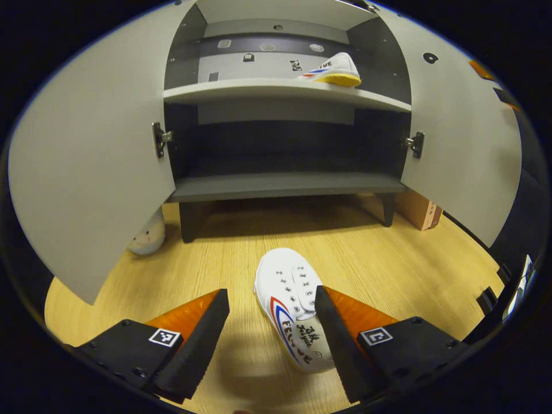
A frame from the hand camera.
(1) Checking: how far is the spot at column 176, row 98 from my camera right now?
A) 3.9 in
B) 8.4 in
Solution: B
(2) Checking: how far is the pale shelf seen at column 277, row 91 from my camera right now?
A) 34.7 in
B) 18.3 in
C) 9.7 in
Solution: C
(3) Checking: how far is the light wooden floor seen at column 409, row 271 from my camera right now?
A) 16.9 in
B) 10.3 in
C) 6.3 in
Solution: B
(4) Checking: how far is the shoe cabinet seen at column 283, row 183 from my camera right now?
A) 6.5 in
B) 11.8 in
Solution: B
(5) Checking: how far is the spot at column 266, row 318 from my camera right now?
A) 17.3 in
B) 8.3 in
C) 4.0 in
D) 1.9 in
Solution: B
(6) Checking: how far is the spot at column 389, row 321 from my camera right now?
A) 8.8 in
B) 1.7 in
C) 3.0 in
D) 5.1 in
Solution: C
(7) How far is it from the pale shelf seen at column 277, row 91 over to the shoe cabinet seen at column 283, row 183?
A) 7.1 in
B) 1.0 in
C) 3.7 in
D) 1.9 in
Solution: A
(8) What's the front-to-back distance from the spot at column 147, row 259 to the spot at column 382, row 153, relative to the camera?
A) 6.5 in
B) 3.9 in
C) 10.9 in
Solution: B
